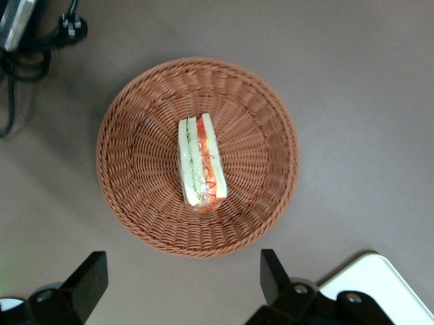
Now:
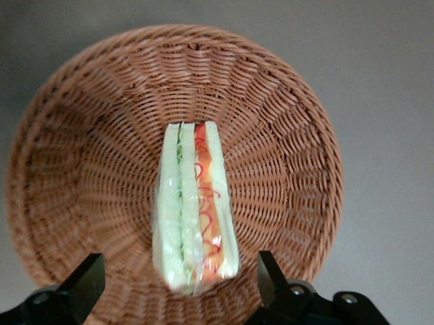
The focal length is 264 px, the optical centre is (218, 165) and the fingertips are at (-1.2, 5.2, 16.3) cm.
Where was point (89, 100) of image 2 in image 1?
[130, 115]
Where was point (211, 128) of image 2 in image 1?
[206, 118]
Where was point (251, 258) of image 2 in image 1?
[250, 198]
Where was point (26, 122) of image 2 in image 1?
[102, 136]
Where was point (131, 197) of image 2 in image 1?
[166, 169]
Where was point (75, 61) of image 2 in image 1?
[120, 95]
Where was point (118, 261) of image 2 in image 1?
[166, 211]
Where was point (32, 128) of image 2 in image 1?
[105, 138]
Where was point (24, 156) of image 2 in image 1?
[104, 155]
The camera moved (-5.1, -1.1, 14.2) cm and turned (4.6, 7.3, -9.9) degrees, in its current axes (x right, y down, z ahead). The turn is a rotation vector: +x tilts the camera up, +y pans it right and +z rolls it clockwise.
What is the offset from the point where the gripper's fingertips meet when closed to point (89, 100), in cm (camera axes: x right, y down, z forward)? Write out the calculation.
Match in image 1: (130, 115)
Lens distortion: small
Without the rotation = (130, 115) rotated by (-4.6, -7.3, 9.9) degrees = (101, 117)
Disparity in y = 117 - 100 = 17 px
Pixels from centre = 117 - 165 = -48 px
Depth = (focal length * move down - pixels from centre * move ahead) / disparity = (264 * (-1.1) - (-48) * 14.2) / 17 = (-290.4 - (-681.6)) / 17 = 391.2 / 17 = 23.0 cm
Right of the camera ≈ -11.4 cm
Down from the camera ≈ -5.8 cm
From the fingertips = (right, down, depth) - fingertips = (-11.4, -5.8, 23.0) - (-1.2, 5.2, 16.3) = (-10.2, -11.0, 6.7) cm
Would the fingertips close on that exact spot? no
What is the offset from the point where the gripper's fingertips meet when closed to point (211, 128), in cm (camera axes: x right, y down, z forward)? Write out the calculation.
Match in image 1: (206, 118)
Lens distortion: small
Without the rotation = (206, 118) rotated by (-4.6, -7.3, 9.9) degrees = (179, 135)
Disparity in x = 179 - 211 = -32 px
Pixels from centre = 179 - 218 = -39 px
Depth = (focal length * move right - pixels from centre * move ahead) / disparity = (264 * (-5.1) - (-39) * 14.2) / (-32) = (-1346.4 - (-553.8)) / (-32) = -792.6 / (-32) = 24.8 cm
Right of the camera = (x - centre x) * depth / focal length = (211 - 218) * 24.8 / 264 = -0.7 cm
Down from the camera = (y - centre y) * depth / focal length = (128 - 165) * 24.8 / 264 = -3.5 cm
From the fingertips = (right, down, depth) - fingertips = (-0.7, -3.5, 24.8) - (-1.2, 5.2, 16.3) = (0.5, -8.7, 8.5) cm
Would the fingertips close on that exact spot? no
